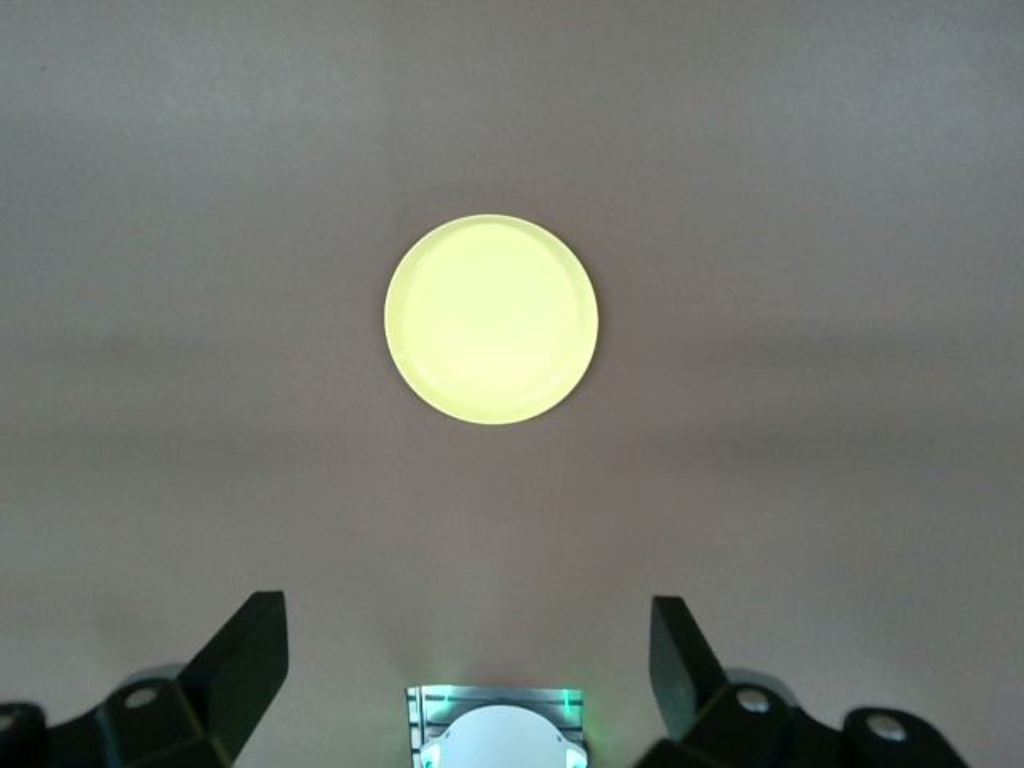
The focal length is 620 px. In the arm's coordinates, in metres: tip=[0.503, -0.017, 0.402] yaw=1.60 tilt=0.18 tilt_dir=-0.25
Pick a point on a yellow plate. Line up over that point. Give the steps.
Yellow plate: pixel (492, 304)
Spot straight below the gripper: (521, 325)
Offset right in the picture ~ -0.026 m
Offset up in the picture ~ 0.019 m
Picture right, in the arm's axes = (cos(yaw), sin(yaw)) = (cos(1.60), sin(1.60)) = (-0.029, 1.000)
Picture up, in the arm's axes = (-sin(yaw), cos(yaw)) = (-1.000, -0.029)
Move = offset right * picture right + offset up * picture up = -0.026 * (-0.029, 1.000) + 0.019 * (-1.000, -0.029) = (-0.018, -0.027) m
Goal = tip + move = (0.503, -0.017) + (-0.018, -0.027) = (0.485, -0.044) m
Distance to move = sqrt((-0.018)**2 + (-0.027)**2) = 0.032 m
Lined up to begin with (within 0.02 m)? 0.032 >= 0.02, so no
